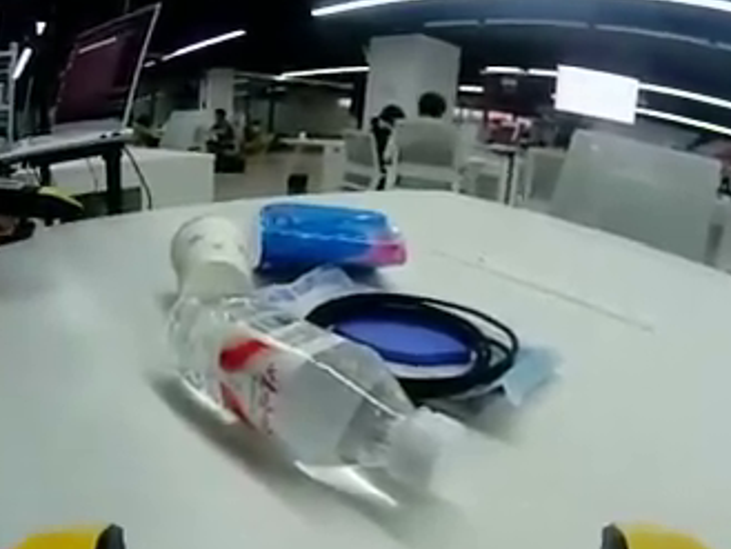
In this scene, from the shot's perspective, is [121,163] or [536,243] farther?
[121,163]

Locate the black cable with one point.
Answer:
[414, 334]

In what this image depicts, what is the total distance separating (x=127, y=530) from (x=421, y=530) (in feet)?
0.400

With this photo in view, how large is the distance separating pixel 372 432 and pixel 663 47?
18.760 feet

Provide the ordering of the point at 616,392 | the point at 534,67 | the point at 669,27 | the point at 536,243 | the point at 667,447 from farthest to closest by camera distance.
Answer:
1. the point at 534,67
2. the point at 669,27
3. the point at 536,243
4. the point at 616,392
5. the point at 667,447

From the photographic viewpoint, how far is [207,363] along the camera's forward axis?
0.732 ft

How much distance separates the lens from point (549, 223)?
3.191 ft

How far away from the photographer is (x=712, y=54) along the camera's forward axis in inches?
147.16

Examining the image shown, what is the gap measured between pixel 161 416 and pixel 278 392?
0.086m

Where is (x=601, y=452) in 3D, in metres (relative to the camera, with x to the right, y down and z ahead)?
(0.133, 0.096, 0.229)

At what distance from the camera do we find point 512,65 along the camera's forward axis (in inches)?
192.94

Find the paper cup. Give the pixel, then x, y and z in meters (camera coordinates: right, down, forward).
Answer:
(212, 254), at (-0.111, -0.016, 0.333)

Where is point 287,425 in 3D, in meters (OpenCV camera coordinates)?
(-0.033, 0.065, 0.195)

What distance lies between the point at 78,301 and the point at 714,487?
0.499 m

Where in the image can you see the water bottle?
(292,385)

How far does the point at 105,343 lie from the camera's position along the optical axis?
30.1cm

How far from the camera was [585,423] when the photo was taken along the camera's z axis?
257 mm

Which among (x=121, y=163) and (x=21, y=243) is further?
(x=121, y=163)

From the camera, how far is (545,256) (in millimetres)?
665

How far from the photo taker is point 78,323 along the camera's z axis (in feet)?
1.073
